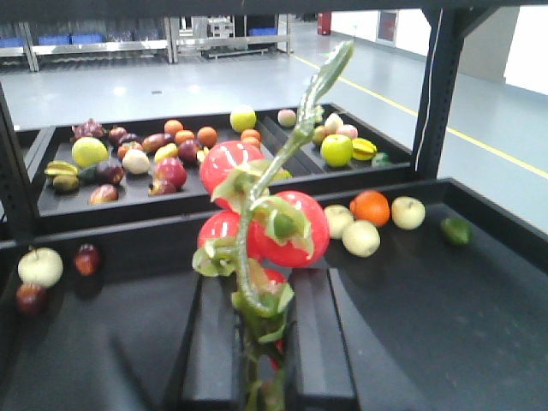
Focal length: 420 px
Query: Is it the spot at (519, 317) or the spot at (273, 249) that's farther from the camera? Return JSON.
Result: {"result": "spot at (519, 317)"}
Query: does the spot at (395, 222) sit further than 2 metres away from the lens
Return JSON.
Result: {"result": false}
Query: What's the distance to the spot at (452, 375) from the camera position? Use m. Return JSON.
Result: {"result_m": 0.704}
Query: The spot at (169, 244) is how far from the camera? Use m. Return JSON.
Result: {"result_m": 1.037}
